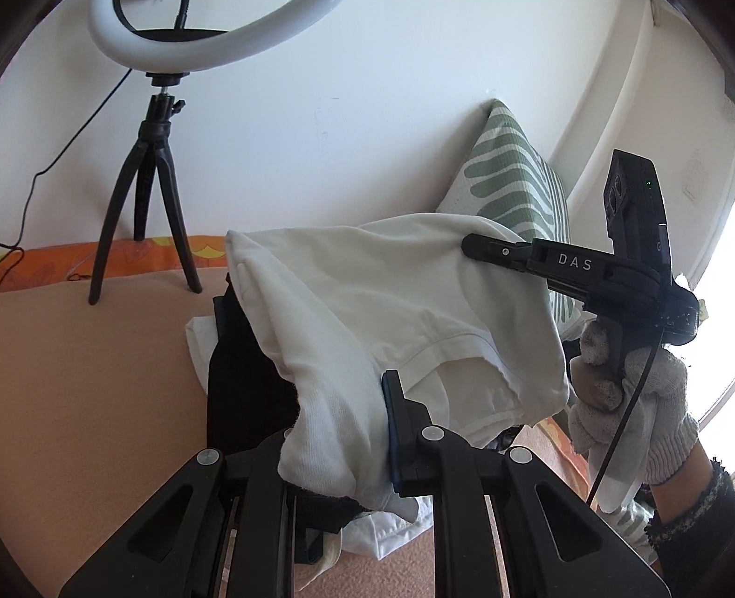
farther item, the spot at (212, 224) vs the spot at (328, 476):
The spot at (212, 224).
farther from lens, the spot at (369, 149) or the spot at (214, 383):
The spot at (369, 149).
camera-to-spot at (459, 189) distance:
527 millimetres.
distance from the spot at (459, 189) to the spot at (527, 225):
153 millimetres.
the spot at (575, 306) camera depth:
795 millimetres.
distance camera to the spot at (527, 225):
473 millimetres.
